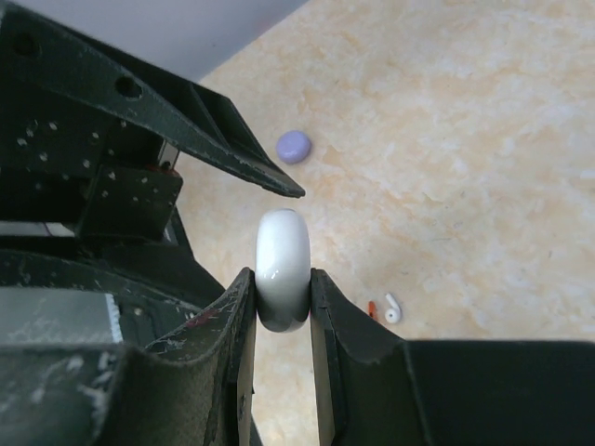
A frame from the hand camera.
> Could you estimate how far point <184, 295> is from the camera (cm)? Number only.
17.2
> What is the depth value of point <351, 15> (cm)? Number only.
60.2
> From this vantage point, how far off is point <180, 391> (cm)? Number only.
4.7
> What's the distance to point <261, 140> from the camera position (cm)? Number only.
56.6
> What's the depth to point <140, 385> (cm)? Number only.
3.8
